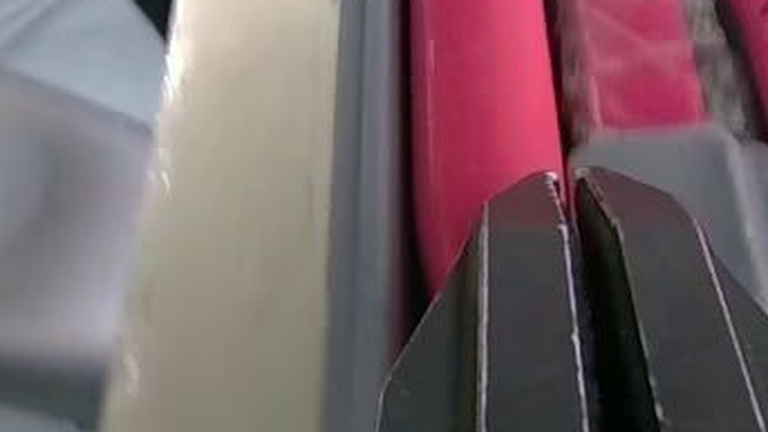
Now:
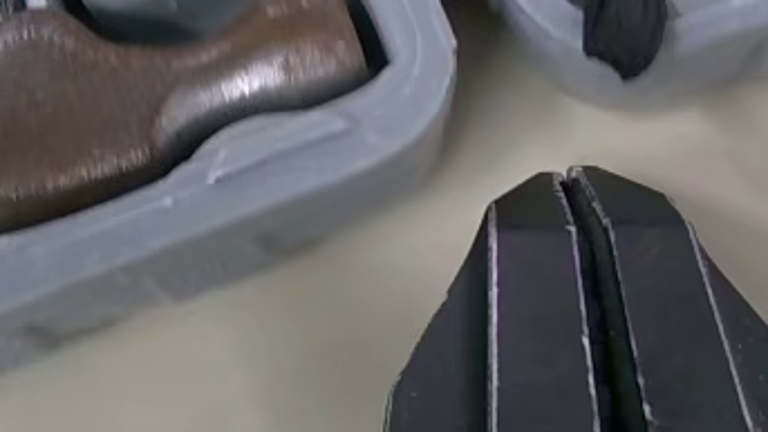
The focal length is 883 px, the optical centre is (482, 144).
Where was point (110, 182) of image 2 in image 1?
out of view
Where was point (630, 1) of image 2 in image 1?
out of view
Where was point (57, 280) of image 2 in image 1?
out of view
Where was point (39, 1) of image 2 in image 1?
out of view
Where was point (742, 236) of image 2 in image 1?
out of view
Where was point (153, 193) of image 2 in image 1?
out of view
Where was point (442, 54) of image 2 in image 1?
out of view
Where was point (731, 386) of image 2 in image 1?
on the gripper
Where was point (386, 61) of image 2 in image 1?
out of view
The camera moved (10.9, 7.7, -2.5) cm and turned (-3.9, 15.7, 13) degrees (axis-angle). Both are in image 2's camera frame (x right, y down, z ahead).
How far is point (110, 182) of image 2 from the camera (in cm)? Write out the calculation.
In image 1: out of view, so can't triangulate
Depth ≈ 9.4 cm
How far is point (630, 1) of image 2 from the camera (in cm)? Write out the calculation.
In image 1: out of view, so can't triangulate
Depth ≈ 9.9 cm
